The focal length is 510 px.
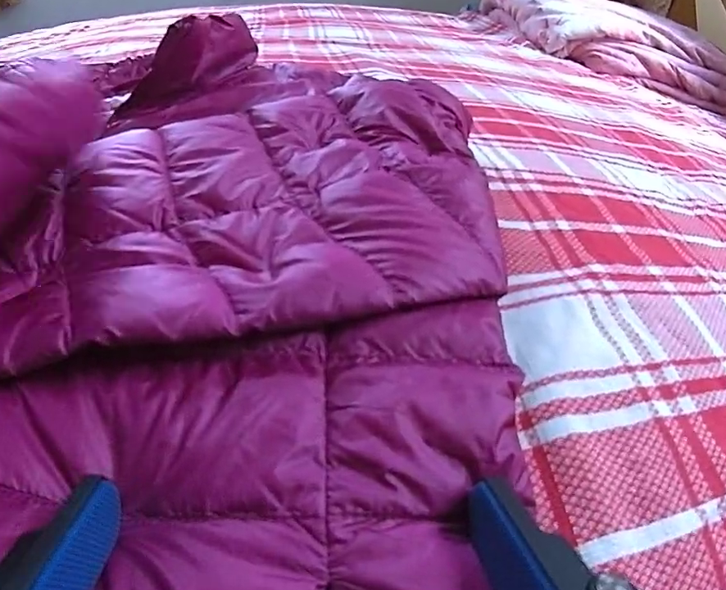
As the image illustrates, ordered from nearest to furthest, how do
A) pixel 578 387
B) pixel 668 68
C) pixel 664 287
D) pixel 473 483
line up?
pixel 473 483
pixel 578 387
pixel 664 287
pixel 668 68

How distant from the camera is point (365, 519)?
0.104 metres

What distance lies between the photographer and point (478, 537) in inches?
3.92

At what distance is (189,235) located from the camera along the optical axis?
16.3 cm

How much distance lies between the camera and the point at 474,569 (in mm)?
96

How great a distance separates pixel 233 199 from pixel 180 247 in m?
0.032

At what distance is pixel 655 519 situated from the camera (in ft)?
0.376

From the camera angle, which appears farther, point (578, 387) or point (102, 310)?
point (578, 387)

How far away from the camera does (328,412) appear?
12.4 centimetres

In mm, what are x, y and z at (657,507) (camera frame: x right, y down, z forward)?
(88, 57, 118)

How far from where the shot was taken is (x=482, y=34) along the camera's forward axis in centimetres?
87.5

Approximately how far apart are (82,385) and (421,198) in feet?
0.437

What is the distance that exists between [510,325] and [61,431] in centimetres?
15.2

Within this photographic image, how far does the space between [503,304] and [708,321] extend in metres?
0.108

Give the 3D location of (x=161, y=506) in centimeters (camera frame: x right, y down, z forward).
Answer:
(-4.6, 4.9, 10.3)

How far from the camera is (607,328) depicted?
183 mm

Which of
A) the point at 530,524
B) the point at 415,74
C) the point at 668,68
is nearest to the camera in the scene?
the point at 530,524

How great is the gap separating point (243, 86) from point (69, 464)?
0.260 meters

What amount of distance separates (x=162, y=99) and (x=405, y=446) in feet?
0.885

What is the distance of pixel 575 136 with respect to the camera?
39.1cm

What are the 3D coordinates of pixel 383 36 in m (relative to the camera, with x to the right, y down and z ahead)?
(0.043, -0.388, 0.686)

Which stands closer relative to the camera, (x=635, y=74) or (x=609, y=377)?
(x=609, y=377)

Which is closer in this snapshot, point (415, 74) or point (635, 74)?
point (415, 74)
